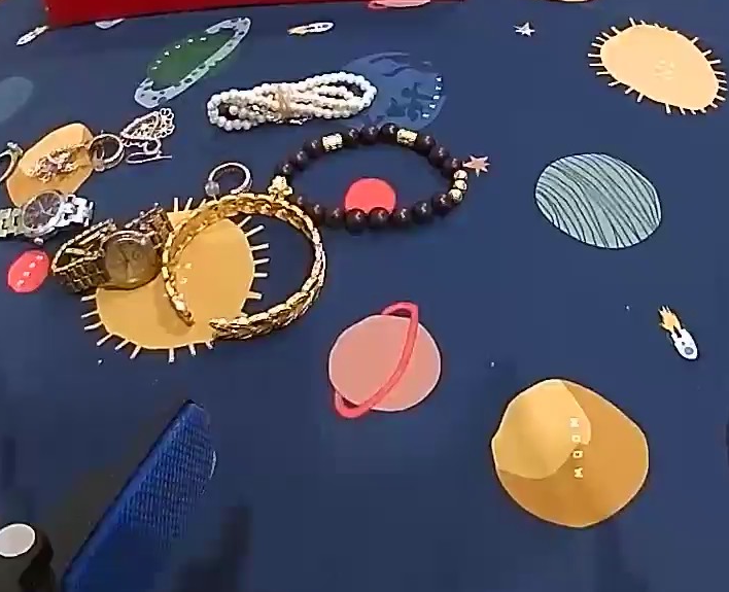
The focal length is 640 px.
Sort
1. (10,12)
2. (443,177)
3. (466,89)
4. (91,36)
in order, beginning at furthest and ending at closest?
(10,12) > (91,36) > (466,89) > (443,177)

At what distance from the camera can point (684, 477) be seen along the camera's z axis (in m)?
0.170

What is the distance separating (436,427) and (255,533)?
0.204ft

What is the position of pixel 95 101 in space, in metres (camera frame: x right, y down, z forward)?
(-0.131, -0.088, 0.275)

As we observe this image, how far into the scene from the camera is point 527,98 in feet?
0.851

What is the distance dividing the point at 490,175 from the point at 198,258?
0.114 meters

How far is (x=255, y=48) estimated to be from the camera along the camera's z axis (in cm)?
28.6

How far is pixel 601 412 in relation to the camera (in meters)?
0.184

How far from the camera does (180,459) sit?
4.29 inches

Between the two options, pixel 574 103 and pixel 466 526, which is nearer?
pixel 466 526

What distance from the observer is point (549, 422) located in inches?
7.25

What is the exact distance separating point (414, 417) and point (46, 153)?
200 millimetres

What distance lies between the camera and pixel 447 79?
26.8 cm

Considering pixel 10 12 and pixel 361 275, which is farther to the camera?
pixel 10 12

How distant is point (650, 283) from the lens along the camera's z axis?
0.678 ft

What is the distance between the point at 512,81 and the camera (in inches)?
10.43

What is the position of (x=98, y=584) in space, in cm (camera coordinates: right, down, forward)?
(-3.8, 4.1, 7.8)

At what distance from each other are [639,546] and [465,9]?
25.7 cm

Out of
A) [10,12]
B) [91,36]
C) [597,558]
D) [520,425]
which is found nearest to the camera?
[597,558]

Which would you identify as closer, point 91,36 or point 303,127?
point 303,127

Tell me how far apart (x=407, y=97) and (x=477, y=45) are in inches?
1.95

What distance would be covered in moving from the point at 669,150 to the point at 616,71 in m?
0.053

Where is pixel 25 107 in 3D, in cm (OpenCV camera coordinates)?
(-17.4, -8.7, 27.9)
